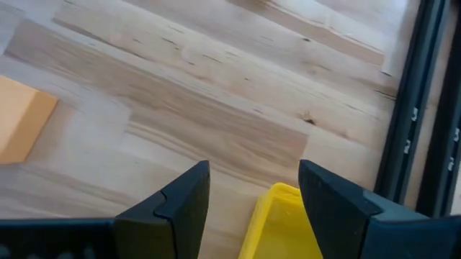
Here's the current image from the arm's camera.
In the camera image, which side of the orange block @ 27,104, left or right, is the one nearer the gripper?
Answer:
right
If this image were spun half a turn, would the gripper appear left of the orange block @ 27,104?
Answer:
yes
